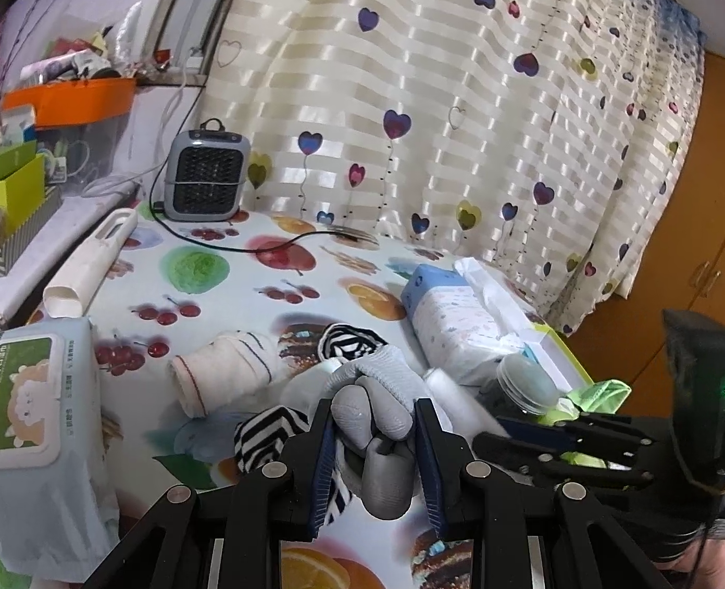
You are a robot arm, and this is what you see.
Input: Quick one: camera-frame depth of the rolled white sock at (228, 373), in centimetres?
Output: 18.9 centimetres
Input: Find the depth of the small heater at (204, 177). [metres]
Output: 0.387 metres
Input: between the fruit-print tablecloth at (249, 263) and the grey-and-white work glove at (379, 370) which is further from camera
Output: the fruit-print tablecloth
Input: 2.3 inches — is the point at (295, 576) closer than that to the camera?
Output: no
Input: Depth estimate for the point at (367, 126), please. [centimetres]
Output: 58.7 centimetres
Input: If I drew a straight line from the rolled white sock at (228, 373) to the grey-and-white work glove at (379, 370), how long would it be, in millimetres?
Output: 113 millimetres
